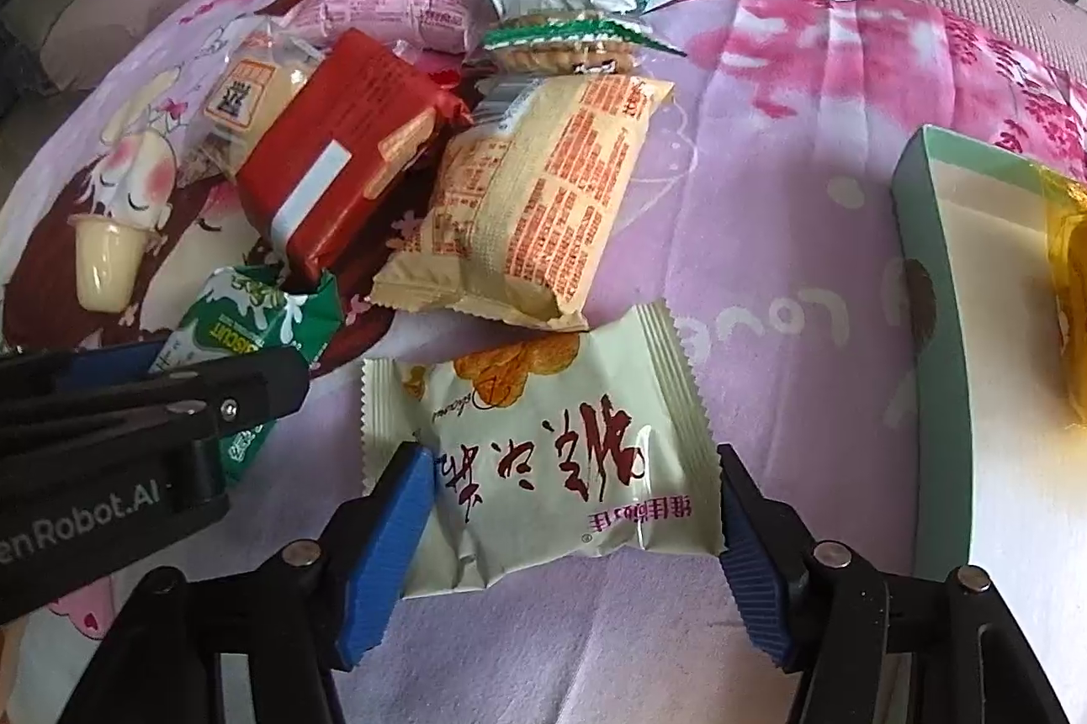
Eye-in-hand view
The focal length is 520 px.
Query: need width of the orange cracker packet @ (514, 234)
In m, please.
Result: 0.051 meters
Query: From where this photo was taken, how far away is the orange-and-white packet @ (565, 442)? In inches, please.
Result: 4.1 inches
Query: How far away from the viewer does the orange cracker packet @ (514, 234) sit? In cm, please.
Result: 12.5 centimeters
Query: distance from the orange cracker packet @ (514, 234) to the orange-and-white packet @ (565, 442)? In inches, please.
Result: 2.0 inches
